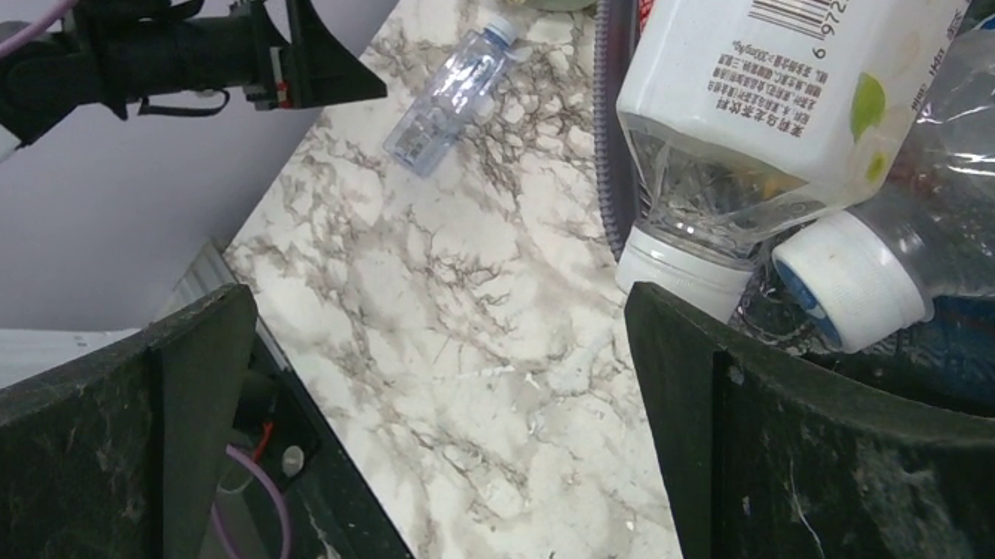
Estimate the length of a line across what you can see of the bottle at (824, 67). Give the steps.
Physical span: about 5.8 cm
Endpoints: (655, 1), (919, 104)
Span in the image = sqrt((919 - 655)^2 + (104 - 1)^2) = 283 px
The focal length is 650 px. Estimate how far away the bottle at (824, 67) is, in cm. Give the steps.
Distance from the camera = focal length * physical span / span in the image = 650 * 5.8 / 283 = 13.3 cm
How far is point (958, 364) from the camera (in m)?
0.206
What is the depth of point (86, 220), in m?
0.785
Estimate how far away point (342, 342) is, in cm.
67.3
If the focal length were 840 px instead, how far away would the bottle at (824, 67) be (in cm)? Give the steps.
Distance from the camera = focal length * physical span / span in the image = 840 * 5.8 / 283 = 17.2 cm
